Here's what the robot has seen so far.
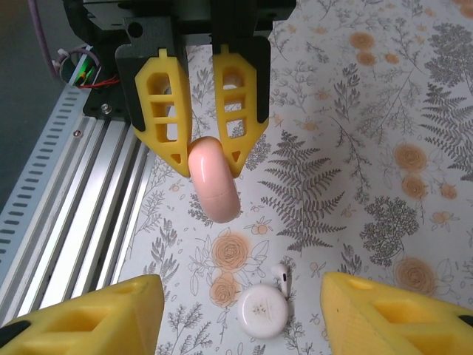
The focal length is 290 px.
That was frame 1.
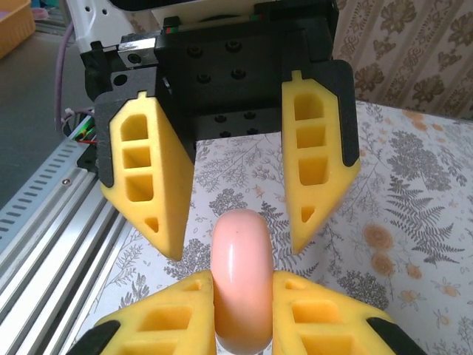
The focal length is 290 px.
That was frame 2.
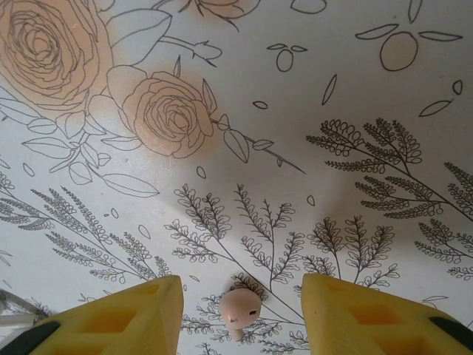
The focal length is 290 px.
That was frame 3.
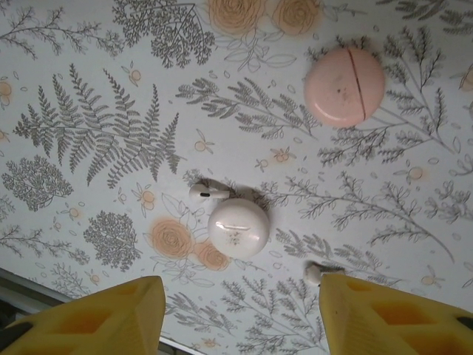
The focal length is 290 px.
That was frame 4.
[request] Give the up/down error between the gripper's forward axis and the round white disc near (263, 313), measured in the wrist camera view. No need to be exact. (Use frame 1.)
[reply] Estimate: 6 inches down.
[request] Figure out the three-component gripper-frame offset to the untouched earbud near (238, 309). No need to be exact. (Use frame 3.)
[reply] 0 inches left, 1 inch down and 1 inch forward in the hand's frame.
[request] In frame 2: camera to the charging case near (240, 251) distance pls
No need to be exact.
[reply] About 3 inches.
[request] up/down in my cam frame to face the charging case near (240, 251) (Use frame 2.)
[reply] Up.
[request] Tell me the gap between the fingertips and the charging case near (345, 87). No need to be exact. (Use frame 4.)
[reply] The gap is 6 inches.
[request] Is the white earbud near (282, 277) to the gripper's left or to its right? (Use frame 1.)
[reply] Confirmed: right.
